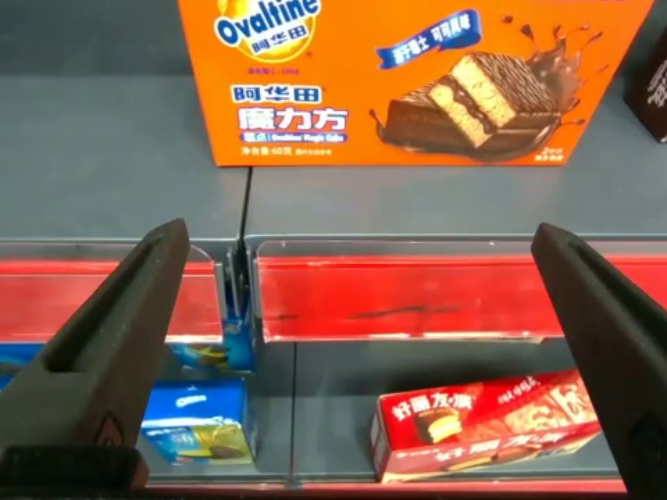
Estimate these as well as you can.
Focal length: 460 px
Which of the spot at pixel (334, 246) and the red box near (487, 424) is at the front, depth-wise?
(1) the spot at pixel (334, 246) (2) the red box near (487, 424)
(1) the spot at pixel (334, 246)
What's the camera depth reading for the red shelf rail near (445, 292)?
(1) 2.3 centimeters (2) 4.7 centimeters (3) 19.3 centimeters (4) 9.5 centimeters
(3) 19.3 centimeters
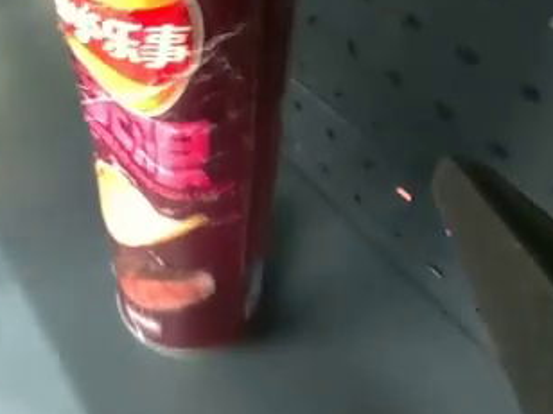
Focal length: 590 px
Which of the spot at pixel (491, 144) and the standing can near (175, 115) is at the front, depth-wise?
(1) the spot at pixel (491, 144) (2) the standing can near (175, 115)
(2) the standing can near (175, 115)
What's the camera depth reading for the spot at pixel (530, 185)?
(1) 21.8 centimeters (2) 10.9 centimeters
(1) 21.8 centimeters
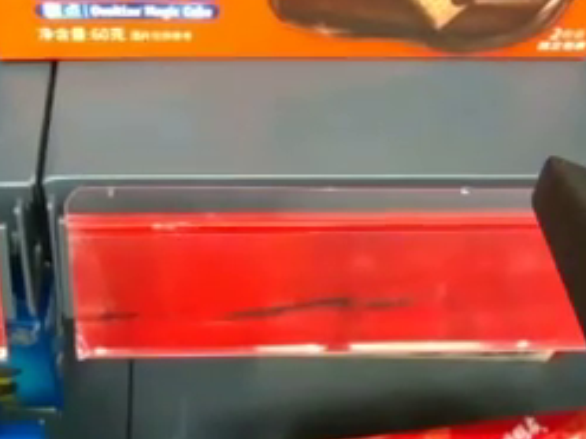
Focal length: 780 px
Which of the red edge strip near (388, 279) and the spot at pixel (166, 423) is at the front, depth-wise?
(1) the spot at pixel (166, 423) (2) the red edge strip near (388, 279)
(2) the red edge strip near (388, 279)
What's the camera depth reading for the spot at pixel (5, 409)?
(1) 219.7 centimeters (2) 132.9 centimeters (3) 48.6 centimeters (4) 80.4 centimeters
(3) 48.6 centimeters
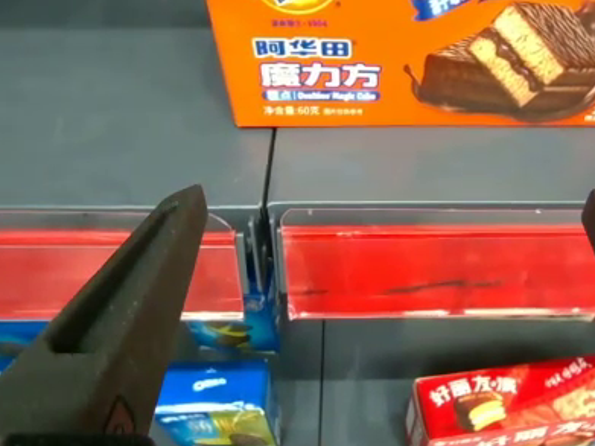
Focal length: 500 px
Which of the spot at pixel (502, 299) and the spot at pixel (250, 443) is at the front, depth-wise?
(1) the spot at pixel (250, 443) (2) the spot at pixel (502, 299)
(2) the spot at pixel (502, 299)
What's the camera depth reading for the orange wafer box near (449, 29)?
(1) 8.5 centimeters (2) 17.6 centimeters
(2) 17.6 centimeters
